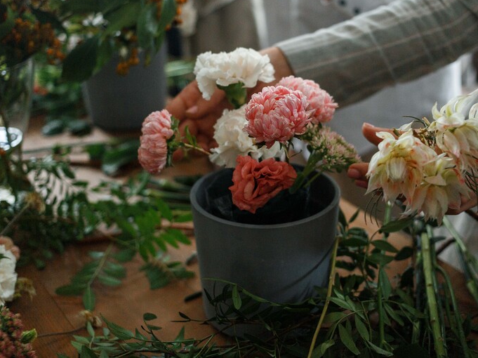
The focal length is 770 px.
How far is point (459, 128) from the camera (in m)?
0.608
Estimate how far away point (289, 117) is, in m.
0.657
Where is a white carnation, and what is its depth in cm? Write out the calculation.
Position in the image: (231, 69)
Edge pixels: (194, 73), (272, 65)
Size in pixels = √((272 - 194)² + (73 - 65)²) = 78 px
True size ≈ 7.7 cm
Distance = focal length × true size / size in pixels = 770 × 7.7 / 78 = 76.0 cm
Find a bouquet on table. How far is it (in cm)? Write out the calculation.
Position in the image: (256, 137)
Edge pixels: (155, 111), (340, 170)
Size in pixels = √((340 - 155)² + (170 - 111)²) = 194 px
True size ≈ 18.1 cm
Distance = focal length × true size / size in pixels = 770 × 18.1 / 194 = 71.8 cm
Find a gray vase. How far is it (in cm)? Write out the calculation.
Position in the image: (264, 248)
Edge pixels: (198, 253), (333, 244)
Size in pixels = √((333 - 198)² + (253 - 244)²) = 135 px
True size ≈ 12.9 cm
Distance = focal length × true size / size in pixels = 770 × 12.9 / 135 = 73.6 cm
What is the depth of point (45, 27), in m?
0.879
